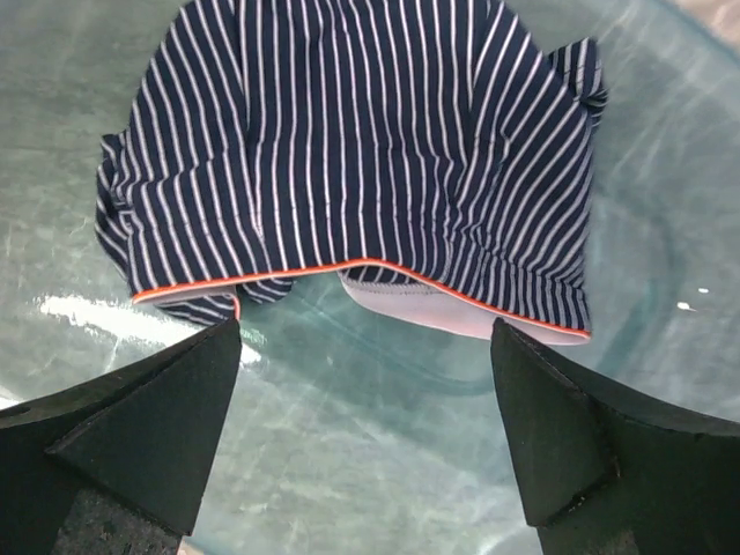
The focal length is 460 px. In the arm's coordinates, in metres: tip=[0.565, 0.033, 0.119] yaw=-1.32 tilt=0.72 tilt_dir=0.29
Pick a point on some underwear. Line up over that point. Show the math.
Underwear: pixel (360, 152)
Going straight down, the gripper lands at: (372, 299)
Error right in the picture ≈ -0.003 m
Error up in the picture ≈ 0.061 m
Picture right, in the arm's axes = (cos(yaw), sin(yaw)) = (cos(-1.32), sin(-1.32)) = (0.248, -0.969)
Picture up, in the arm's axes = (-sin(yaw), cos(yaw)) = (0.969, 0.248)
Move = error right · picture right + error up · picture up = -0.003 · (0.248, -0.969) + 0.061 · (0.969, 0.248) = (0.058, 0.018) m
Target = tip + move = (0.565, 0.033) + (0.058, 0.018) = (0.623, 0.051) m
Length of the move = √(0.058² + 0.018²) = 0.061 m
Lined up before moving (within 0.02 m)? 0.061 ≥ 0.02, so no
